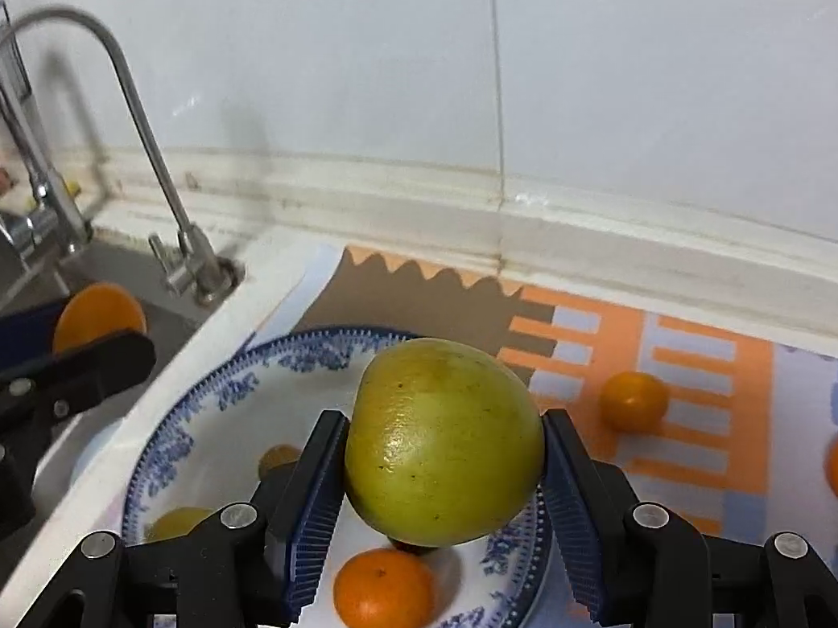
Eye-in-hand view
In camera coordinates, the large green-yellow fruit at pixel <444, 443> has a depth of 92 mm.
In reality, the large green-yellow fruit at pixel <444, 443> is 42 mm wide.
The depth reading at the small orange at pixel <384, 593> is 156 mm.
